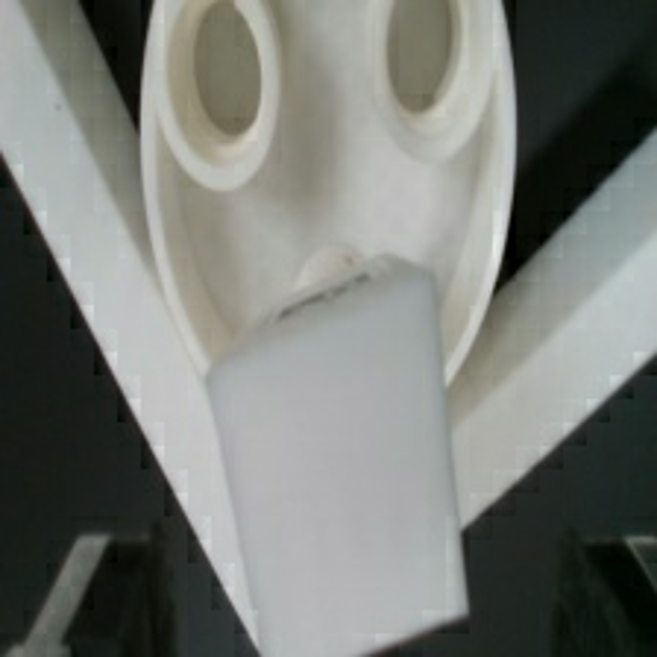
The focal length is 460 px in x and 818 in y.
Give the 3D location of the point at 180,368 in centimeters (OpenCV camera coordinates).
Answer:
(-4.6, 0.8, 13.8)

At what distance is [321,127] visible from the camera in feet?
0.474

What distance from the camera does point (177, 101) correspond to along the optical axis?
0.128 m

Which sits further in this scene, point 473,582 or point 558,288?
point 473,582

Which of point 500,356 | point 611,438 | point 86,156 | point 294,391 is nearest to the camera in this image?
point 294,391

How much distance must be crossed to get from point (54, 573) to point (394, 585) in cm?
16.8

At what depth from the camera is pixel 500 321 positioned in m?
0.154

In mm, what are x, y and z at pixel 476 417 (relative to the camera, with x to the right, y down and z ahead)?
(44, 16, 142)

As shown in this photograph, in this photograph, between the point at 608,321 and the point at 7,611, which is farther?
the point at 7,611

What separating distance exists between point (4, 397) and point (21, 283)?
0.092 feet

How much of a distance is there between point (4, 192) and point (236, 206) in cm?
8.0

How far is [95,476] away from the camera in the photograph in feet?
0.588

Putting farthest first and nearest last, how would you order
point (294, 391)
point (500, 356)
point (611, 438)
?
point (611, 438), point (500, 356), point (294, 391)

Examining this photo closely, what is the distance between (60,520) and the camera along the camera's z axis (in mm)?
183

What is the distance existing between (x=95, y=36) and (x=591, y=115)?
0.160m

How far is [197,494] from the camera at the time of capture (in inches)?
5.79

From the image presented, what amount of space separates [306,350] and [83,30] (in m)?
0.112

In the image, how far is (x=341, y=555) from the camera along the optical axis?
0.079m

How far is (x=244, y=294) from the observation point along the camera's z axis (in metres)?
0.154

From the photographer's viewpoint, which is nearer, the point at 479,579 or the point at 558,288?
the point at 558,288

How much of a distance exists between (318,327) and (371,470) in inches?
0.65

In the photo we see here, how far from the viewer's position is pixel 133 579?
2.85 inches

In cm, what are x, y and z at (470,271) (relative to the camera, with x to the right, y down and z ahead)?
(4.4, -0.9, 14.8)
